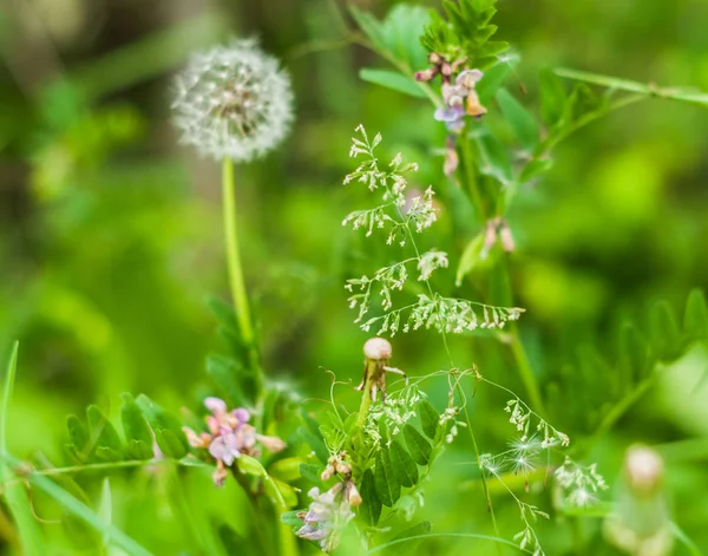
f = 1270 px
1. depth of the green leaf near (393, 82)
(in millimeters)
Its depth is about 466 mm.
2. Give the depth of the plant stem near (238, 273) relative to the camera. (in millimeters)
Estimated at 485 mm.
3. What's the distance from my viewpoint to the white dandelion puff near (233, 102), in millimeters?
Approximately 484 mm.
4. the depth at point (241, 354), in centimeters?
Roughly 48.4 cm from the viewpoint.
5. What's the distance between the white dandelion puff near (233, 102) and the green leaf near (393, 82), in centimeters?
Estimated: 6.3 cm.
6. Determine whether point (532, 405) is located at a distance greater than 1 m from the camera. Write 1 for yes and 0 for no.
0
